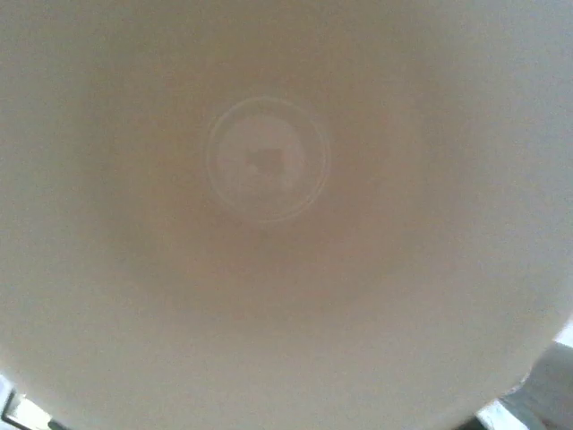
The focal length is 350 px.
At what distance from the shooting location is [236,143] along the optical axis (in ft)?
0.426

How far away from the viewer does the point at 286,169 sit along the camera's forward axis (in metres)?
0.129

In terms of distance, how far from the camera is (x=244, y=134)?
0.130 m

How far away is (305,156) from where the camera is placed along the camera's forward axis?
5.08 inches

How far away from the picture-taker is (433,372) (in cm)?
6.1

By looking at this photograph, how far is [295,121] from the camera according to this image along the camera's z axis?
13.0cm

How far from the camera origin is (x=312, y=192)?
12.8 centimetres

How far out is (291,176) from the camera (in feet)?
0.422
